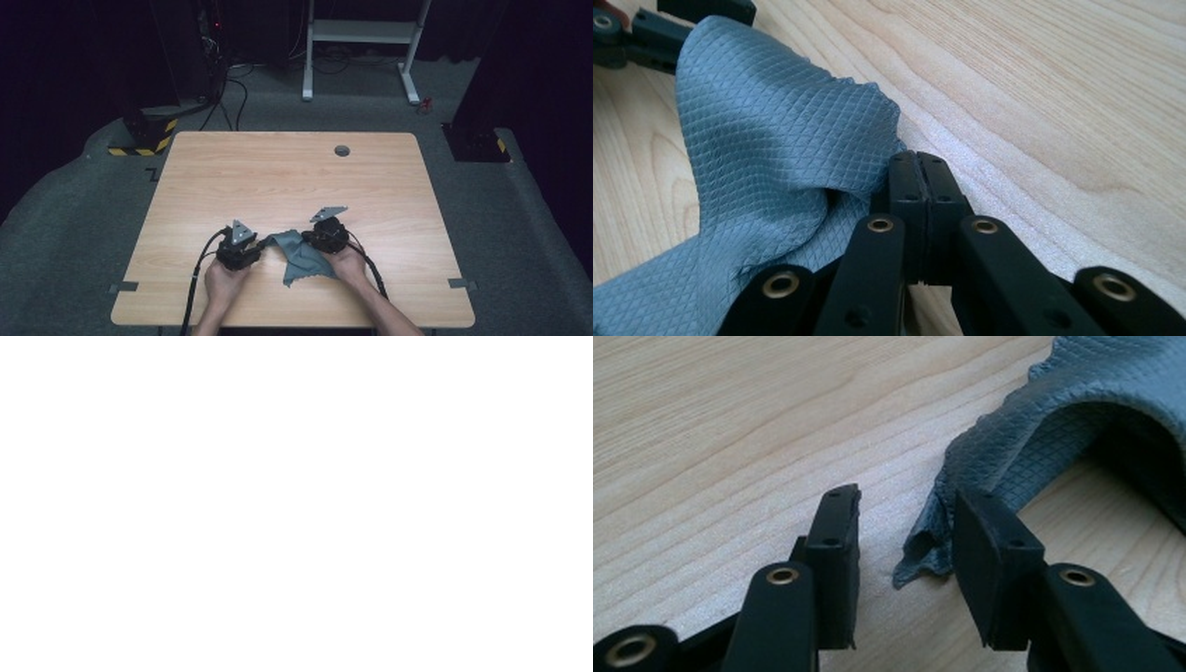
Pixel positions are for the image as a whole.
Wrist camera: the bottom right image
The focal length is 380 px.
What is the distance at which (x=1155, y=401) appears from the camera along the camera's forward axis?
0.268 ft

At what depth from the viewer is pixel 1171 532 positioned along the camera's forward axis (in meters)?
0.121

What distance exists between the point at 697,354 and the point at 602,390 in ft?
0.130

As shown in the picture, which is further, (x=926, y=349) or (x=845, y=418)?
(x=926, y=349)

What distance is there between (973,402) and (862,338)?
0.059 m

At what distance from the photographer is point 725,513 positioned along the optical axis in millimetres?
117

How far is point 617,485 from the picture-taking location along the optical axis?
12.1 cm

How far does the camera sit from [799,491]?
123mm

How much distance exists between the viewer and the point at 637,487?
0.121 meters

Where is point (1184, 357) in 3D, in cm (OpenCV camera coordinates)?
(7.0, -3.5, 9.2)

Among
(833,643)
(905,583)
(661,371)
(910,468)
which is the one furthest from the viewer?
(661,371)

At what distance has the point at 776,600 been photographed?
6.1 centimetres

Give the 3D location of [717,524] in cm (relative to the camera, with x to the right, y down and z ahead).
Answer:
(-5.4, 0.6, 11.5)

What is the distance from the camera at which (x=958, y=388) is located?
15.1 cm

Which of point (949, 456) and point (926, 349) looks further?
point (926, 349)

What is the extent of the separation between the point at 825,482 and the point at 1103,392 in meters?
0.081

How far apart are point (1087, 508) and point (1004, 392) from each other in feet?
0.182
